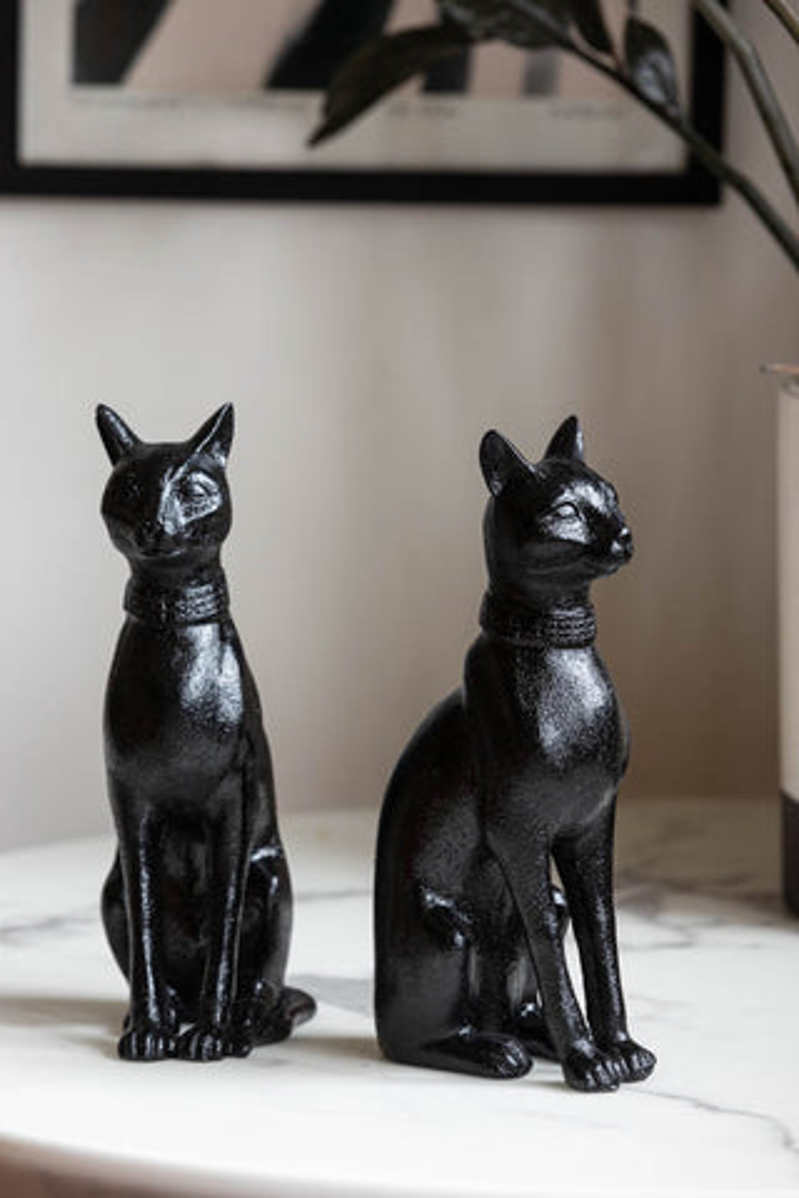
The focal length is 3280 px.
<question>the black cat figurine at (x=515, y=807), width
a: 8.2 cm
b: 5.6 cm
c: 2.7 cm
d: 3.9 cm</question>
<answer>a: 8.2 cm</answer>
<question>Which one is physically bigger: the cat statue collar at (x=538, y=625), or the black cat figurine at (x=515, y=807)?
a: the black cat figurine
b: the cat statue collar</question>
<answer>a: the black cat figurine</answer>
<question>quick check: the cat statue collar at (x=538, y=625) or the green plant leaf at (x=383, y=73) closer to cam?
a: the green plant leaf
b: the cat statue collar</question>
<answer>b: the cat statue collar</answer>
